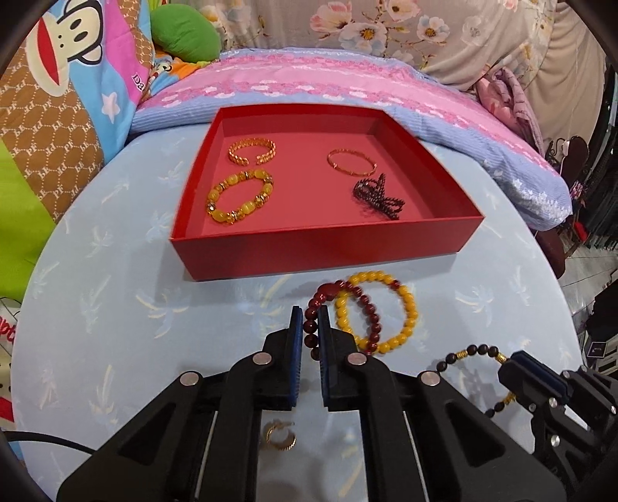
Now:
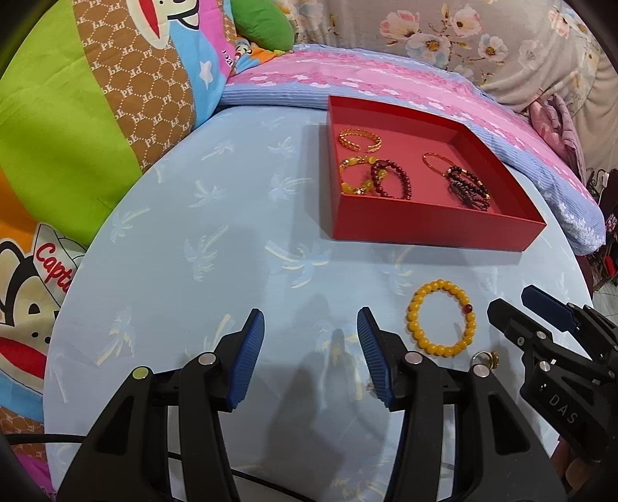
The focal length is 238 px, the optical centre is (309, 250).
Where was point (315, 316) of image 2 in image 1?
[174, 368]
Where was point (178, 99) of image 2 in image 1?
[80, 142]
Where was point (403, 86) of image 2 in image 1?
[323, 79]
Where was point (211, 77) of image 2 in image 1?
[118, 108]
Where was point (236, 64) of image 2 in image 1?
[151, 86]
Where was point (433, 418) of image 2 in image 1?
on the gripper
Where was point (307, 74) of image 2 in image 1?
[218, 84]
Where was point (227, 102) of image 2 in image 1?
[137, 130]
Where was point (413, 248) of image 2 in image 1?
[290, 279]
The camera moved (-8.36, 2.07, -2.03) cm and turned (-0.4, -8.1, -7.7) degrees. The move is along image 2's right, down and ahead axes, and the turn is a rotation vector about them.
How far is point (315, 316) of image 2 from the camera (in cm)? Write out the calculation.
Same point in image 1: (174, 368)
Lens distortion: too large to triangulate
Depth by eye: about 15.6 cm
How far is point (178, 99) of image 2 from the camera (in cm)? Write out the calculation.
Same point in image 1: (80, 142)
Lens distortion: too large to triangulate
Depth by eye: about 24.6 cm
